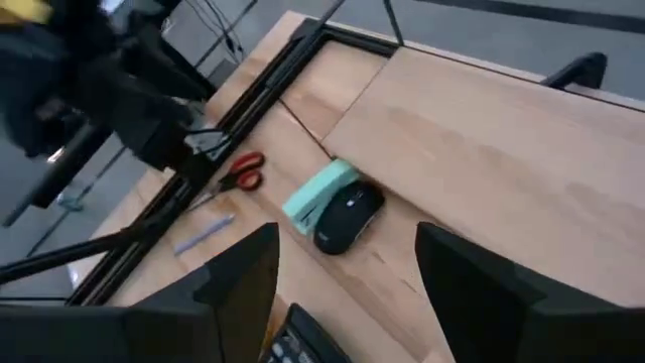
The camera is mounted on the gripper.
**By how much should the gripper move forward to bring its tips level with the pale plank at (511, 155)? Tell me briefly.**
Still 24.5 centimetres.

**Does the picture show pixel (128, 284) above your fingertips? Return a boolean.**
False.

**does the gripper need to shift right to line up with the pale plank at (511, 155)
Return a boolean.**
True

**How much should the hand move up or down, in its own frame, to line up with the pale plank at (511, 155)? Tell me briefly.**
Move the gripper 4.1 centimetres down.

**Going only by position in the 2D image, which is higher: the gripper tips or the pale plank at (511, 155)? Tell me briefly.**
The pale plank at (511, 155) is higher in the 2D image.

